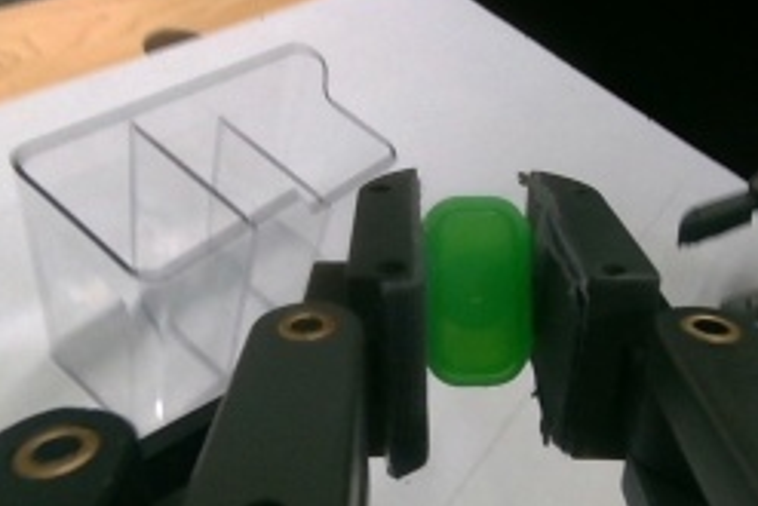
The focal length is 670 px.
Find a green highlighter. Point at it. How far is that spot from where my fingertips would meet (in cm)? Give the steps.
Where the fingertips would meet: pixel (456, 262), depth ≈ 10.8 cm
Green highlighter: pixel (477, 231), depth ≈ 10.2 cm
Forward = object depth - fingertip depth = 10.2 - 10.8 = -0.6 cm
Right of the fingertips ≈ 0.3 cm
Down from the fingertips ≈ -0.5 cm
Straight-line distance = sqrt(forward^2 + right^2 + down^2) = sqrt((-0.6)^2 + 0.3^2 + (-0.5)^2) = 0.8 cm
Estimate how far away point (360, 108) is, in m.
0.434
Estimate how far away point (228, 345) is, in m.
0.262
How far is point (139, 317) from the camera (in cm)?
19.5
